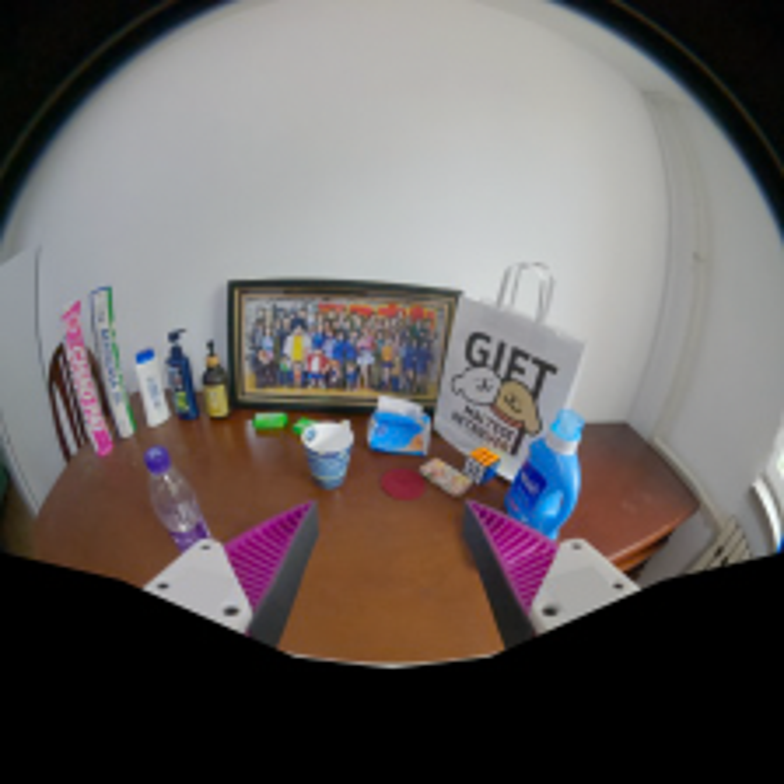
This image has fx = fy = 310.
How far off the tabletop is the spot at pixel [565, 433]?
It's 21.5 centimetres up.
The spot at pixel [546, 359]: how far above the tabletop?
Its height is 28.7 centimetres.
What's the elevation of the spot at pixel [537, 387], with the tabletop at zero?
It's 22.9 centimetres up.
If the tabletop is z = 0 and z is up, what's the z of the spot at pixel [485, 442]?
It's 6.1 centimetres up.
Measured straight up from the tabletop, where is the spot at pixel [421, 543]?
Its height is 0.0 centimetres.
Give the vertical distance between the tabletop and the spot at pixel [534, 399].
It's 20.4 centimetres up.
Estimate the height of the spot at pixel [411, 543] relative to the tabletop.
Its height is 0.0 centimetres.
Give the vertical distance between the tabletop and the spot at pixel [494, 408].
It's 14.5 centimetres up.
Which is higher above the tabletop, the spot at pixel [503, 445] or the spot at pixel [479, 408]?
It's the spot at pixel [479, 408].
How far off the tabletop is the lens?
The camera is at 43.4 centimetres.
